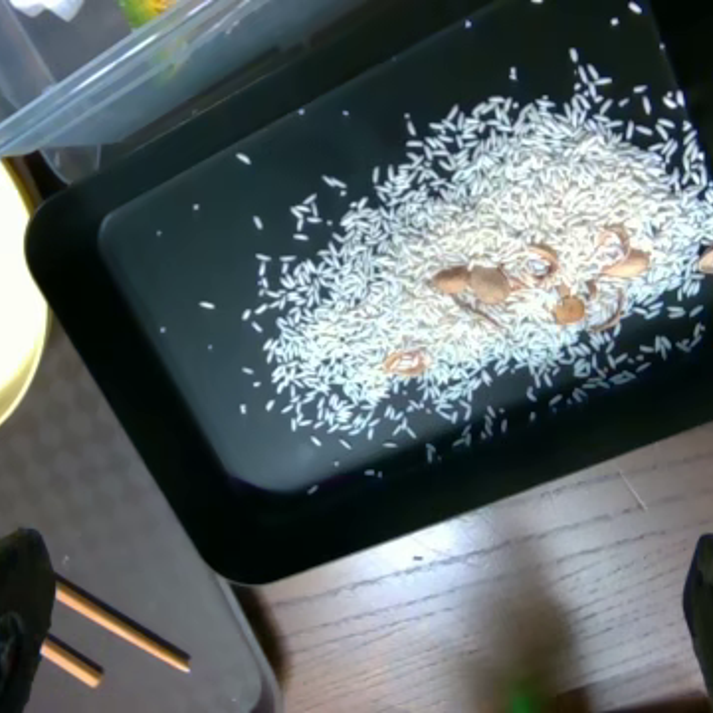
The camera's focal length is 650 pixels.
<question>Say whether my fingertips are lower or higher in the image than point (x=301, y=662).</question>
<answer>Higher.</answer>
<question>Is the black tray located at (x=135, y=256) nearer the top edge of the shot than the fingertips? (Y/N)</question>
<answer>Y.</answer>
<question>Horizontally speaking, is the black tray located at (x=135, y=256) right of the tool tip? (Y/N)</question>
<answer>N.</answer>
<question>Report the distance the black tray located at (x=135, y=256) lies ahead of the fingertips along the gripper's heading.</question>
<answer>20.9 centimeters.</answer>
